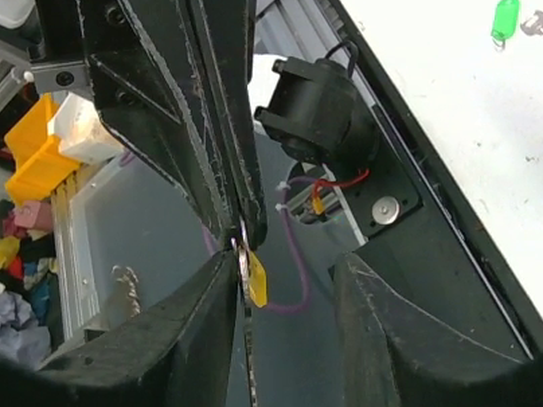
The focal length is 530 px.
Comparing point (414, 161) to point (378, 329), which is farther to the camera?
point (414, 161)

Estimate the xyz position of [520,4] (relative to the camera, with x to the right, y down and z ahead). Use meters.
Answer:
(0.245, -0.196, 0.503)

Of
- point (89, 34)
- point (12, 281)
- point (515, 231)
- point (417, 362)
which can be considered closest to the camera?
point (417, 362)

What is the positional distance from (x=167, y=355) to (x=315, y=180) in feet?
1.699

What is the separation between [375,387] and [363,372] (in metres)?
0.013

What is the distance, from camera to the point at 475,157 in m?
0.491

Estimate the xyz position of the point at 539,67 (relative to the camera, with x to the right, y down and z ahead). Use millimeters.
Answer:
(248, -126, 474)

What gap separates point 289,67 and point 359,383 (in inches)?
15.57

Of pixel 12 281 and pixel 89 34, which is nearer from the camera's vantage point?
pixel 89 34

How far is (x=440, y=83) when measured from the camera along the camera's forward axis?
0.537 meters

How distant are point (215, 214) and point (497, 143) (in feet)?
1.328

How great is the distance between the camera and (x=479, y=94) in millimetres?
506

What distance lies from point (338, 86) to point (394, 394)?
418 mm

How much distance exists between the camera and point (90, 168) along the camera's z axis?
0.919 meters

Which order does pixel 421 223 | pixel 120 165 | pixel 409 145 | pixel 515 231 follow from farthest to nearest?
pixel 120 165 → pixel 409 145 → pixel 421 223 → pixel 515 231

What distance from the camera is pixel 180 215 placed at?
735mm

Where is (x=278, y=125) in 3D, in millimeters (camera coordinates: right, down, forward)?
(7, -67, 458)

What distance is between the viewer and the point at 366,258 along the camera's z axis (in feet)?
1.738

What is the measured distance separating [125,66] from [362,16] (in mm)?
520

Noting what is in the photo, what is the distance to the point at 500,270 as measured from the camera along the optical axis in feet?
1.472

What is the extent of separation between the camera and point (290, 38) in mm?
691

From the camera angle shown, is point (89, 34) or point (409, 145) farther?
point (409, 145)

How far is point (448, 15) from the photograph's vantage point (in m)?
0.553
